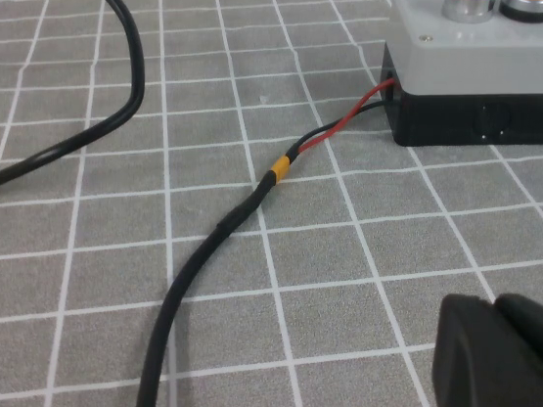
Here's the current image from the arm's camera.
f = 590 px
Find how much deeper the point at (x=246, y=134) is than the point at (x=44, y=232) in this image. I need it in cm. roughly 6.4 cm
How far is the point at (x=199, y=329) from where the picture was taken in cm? roughly 25.9 cm
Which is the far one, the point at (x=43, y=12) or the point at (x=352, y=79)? the point at (x=43, y=12)
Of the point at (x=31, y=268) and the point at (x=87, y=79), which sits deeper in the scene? the point at (x=87, y=79)
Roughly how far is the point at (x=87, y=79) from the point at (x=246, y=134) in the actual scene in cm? roughly 13.4 cm
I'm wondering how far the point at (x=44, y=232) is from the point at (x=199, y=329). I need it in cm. roughly 10.6 cm
